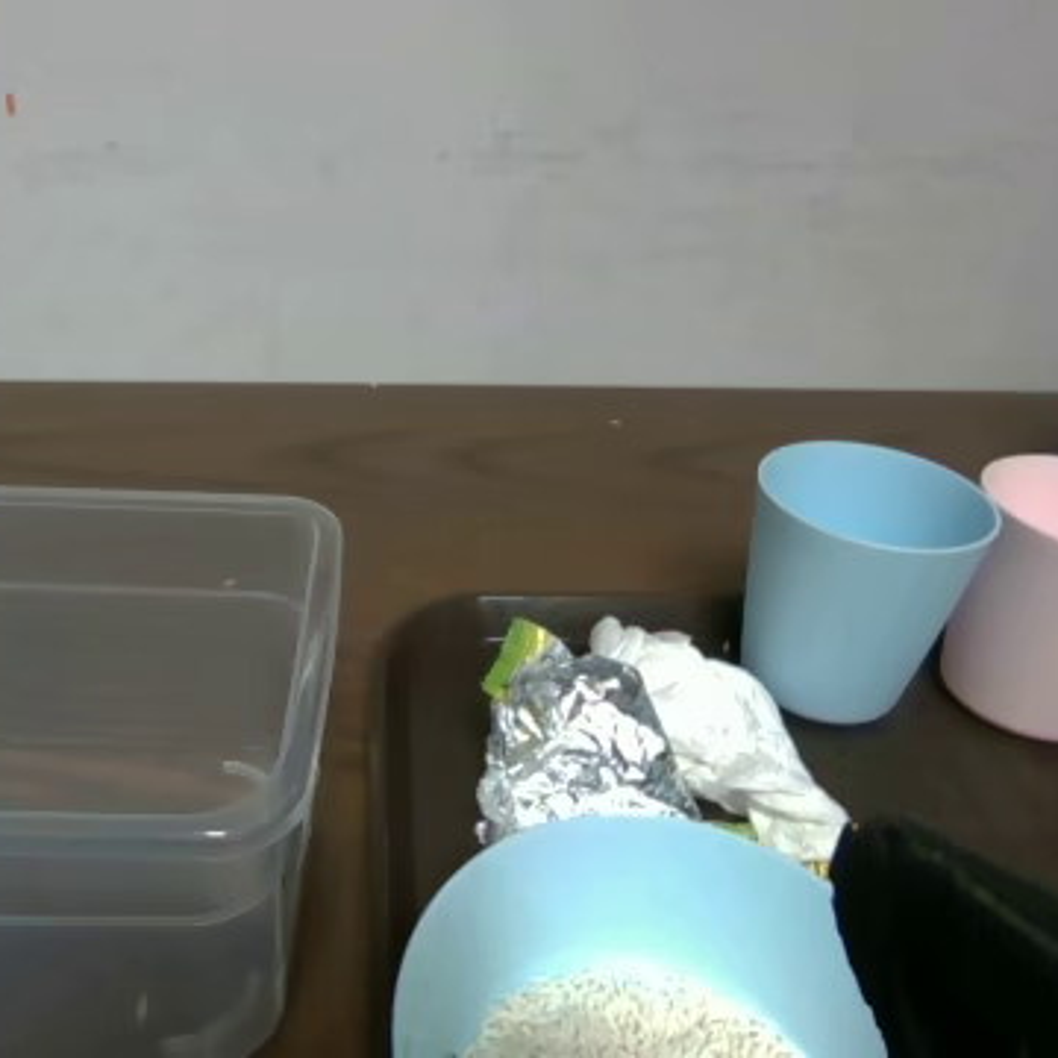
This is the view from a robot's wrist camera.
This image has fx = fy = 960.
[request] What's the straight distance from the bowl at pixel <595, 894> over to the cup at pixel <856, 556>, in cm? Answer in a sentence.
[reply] The estimated distance from the cup at pixel <856, 556> to the bowl at pixel <595, 894> is 13.7 centimeters.
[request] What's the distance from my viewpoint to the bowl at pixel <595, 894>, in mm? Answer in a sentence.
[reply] The bowl at pixel <595, 894> appears at a camera distance of 248 millimeters.
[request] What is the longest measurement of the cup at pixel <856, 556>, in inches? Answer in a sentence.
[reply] At full length, the cup at pixel <856, 556> measures close to 3.9 inches.
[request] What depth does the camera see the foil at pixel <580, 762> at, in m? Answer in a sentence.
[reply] In this image, the depth of the foil at pixel <580, 762> is roughly 0.294 meters.
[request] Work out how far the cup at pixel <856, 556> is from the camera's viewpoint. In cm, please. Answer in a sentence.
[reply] The distance between the lens and the cup at pixel <856, 556> is 29.9 centimeters.
